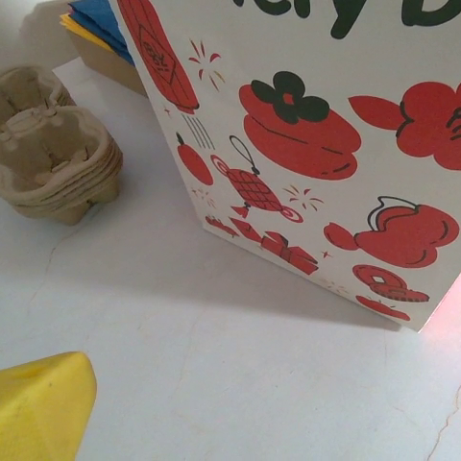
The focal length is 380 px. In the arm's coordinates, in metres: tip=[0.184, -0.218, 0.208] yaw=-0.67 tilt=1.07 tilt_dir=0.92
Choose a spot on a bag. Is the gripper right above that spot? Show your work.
Bag: at (354, 139)
Going straight down, the gripper lands at: (299, 452)
Gap right in the picture: about 0.031 m
Gap up in the picture: about 0.097 m
Picture right, in the arm's axes = (cos(yaw), sin(yaw)) = (cos(-0.67), sin(-0.67)) = (0.784, -0.621)
Picture up, in the arm's axes = (-sin(yaw), cos(yaw)) = (0.621, 0.784)
Move = gap right * picture right + gap up * picture up = 0.031 * (0.784, -0.621) + 0.097 * (0.621, 0.784) = (0.085, 0.057) m
New position = tip + move = (0.184, -0.218) + (0.085, 0.057) = (0.269, -0.161) m
Length of the move = sqrt(0.085^2 + 0.057^2) = 0.102 m
Lined up (within 0.02 m)? 0.102 >= 0.02, so no
